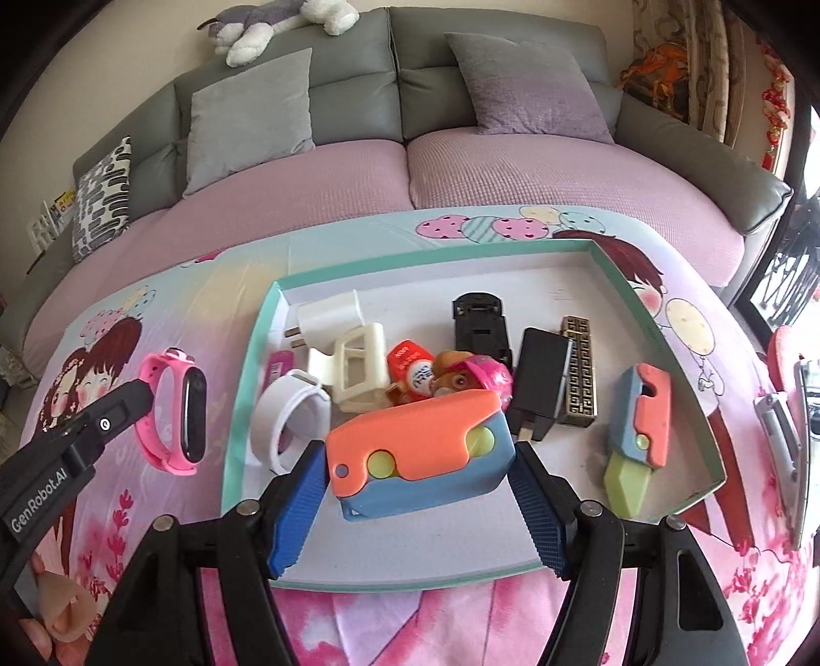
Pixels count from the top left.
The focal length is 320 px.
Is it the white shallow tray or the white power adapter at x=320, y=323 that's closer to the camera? The white shallow tray
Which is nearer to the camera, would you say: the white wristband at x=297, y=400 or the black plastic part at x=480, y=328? The white wristband
